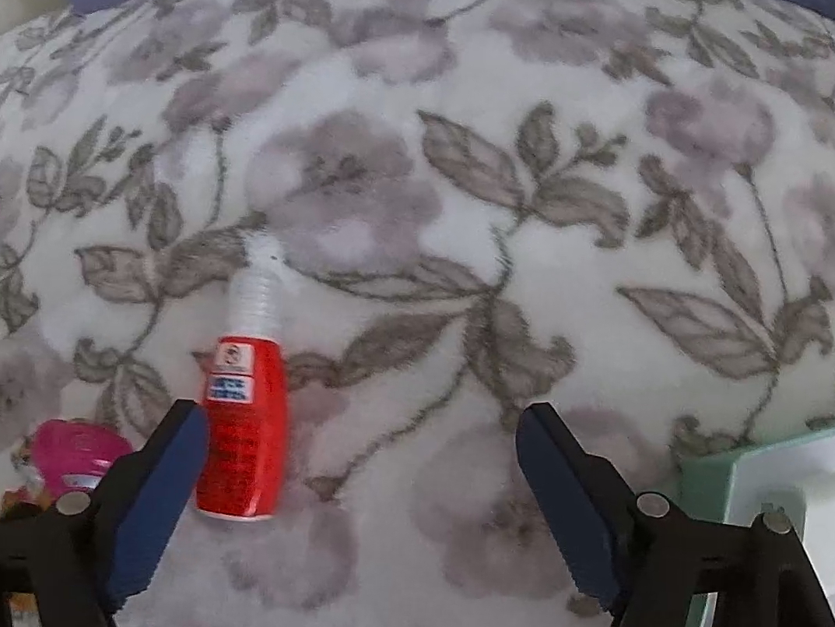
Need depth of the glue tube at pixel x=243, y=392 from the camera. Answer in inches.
Around 5.0 in.
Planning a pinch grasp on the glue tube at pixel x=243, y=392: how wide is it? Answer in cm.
Somewhere near 2.3 cm.
